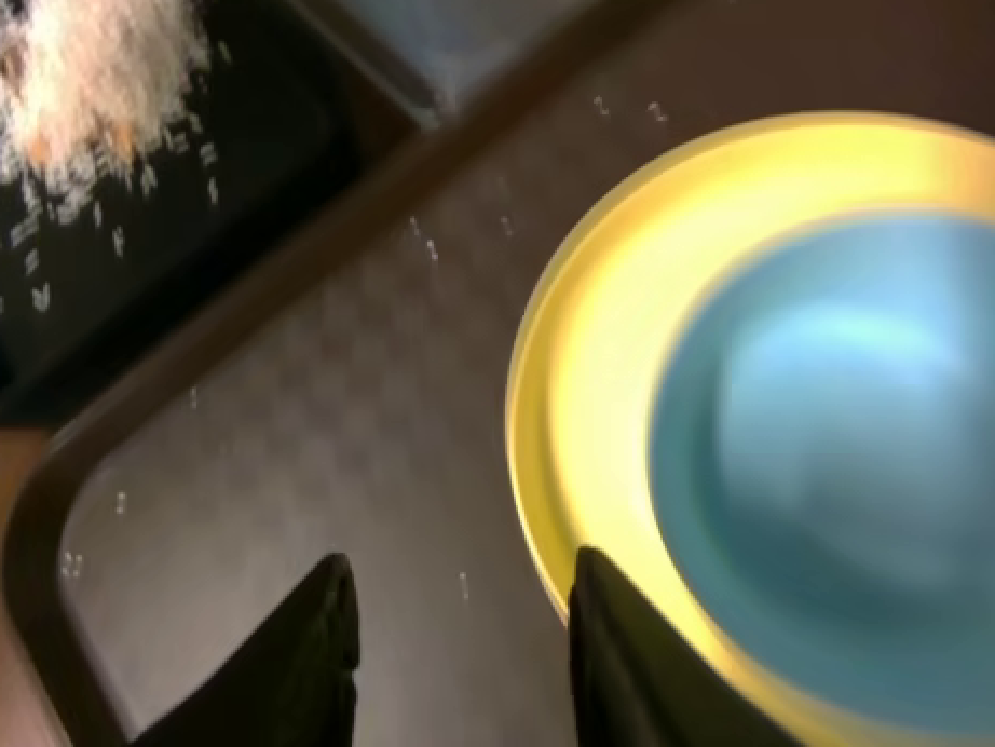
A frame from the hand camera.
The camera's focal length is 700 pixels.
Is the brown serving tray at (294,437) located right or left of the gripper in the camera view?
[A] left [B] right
A
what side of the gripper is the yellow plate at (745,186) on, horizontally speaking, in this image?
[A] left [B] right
B
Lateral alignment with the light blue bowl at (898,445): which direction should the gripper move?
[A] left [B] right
B
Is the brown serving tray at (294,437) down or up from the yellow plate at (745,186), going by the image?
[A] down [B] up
A
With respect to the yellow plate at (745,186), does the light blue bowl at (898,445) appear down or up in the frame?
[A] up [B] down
B
